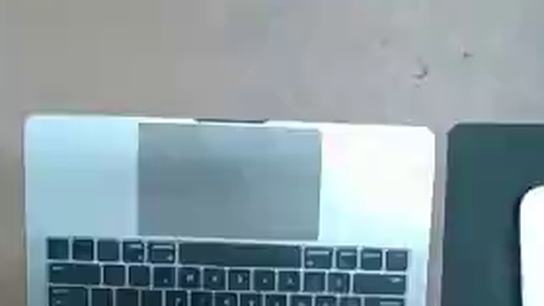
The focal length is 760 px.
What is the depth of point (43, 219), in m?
0.57
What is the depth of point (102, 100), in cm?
56.1
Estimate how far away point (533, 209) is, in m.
0.56
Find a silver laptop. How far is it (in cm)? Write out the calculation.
Position in the image: (201, 250)
Edges: (29, 246), (428, 263)
Apparent size = sqrt((428 - 29)^2 + (263 - 246)^2) = 399 px
Real size ≈ 30.4 cm
Depth = focal length * real size / apparent size = 760 * 30.4 / 399 = 57.9 cm
